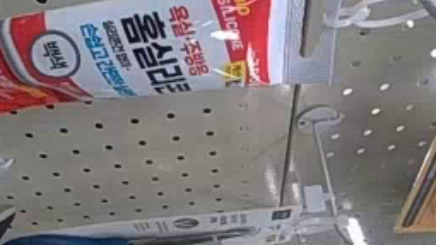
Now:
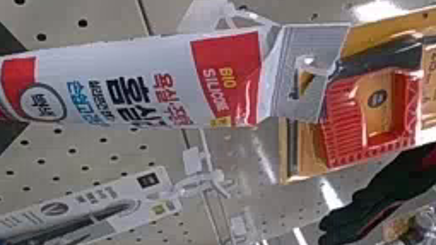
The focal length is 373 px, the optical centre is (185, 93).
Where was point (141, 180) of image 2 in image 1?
[275, 213]
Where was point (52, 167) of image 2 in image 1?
[156, 168]
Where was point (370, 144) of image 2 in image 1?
out of view
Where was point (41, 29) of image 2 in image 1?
hidden
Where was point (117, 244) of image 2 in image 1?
out of view
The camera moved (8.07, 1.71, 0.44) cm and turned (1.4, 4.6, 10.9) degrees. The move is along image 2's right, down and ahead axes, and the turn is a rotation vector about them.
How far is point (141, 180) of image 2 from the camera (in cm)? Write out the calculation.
In image 1: (275, 213)
Lens distortion: small
Corrected for the turn = (275, 213) rotated by (-1.4, -4.6, -10.9) degrees = (266, 205)
Disparity in x = 266 - 141 = 125 px
Pixels from centre = 266 - 185 = 81 px
Depth = (focal length * move right - pixels from centre * move ahead) / disparity = (373 * 8.07 - 81 * 0.44) / 125 = (3010.11 - 35.64) / 125 = 2974.47 / 125 = 23.8 cm
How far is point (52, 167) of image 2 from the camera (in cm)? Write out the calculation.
In image 1: (156, 168)
Lens distortion: small
Corrected for the turn = (156, 168) rotated by (-1.4, -4.6, -10.9) degrees = (141, 185)
Disparity in x = 141 - 52 = 89 px
Pixels from centre = 141 - 185 = -44 px
Depth = (focal length * move right - pixels from centre * move ahead) / disparity = (373 * 8.07 - (-44) * 0.44) / 89 = (3010.11 - (-19.36)) / 89 = 3029.47 / 89 = 34.0 cm
